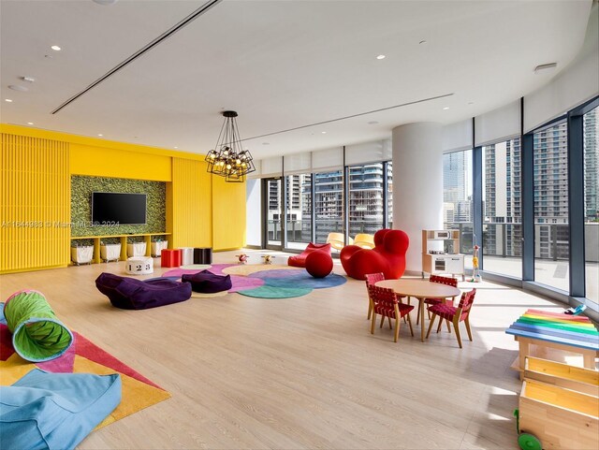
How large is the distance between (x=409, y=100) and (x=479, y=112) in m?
1.95

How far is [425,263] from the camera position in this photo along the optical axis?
24.9 feet

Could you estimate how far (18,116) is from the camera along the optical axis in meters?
7.42

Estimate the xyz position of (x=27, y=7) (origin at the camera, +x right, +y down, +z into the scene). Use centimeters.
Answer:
(-278, -223, 352)

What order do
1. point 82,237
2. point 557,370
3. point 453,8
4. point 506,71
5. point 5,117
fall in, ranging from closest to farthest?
1. point 557,370
2. point 453,8
3. point 506,71
4. point 5,117
5. point 82,237

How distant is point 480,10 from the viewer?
3.66m

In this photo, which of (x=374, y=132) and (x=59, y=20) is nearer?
(x=59, y=20)

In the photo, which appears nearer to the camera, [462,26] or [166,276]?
[462,26]

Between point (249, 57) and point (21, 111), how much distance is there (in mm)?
5564

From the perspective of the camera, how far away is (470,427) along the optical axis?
2.44m

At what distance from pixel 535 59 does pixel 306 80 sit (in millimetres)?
3285

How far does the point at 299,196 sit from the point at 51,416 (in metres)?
11.2

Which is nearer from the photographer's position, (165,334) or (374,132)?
(165,334)

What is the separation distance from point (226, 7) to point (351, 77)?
95.3 inches

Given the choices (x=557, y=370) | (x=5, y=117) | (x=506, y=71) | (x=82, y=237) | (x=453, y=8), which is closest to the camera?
(x=557, y=370)

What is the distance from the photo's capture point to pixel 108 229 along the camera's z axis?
1034 centimetres

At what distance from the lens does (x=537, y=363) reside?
109 inches

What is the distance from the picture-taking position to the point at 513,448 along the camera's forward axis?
222cm

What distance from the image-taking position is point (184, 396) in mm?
2834

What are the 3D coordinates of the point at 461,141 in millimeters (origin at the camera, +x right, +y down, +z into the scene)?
(3821, -1960, 8109)

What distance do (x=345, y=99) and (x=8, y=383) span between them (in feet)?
19.9

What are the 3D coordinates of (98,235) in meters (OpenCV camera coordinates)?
(-5.84, 0.30, 10.02)

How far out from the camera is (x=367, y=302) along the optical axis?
5719 millimetres
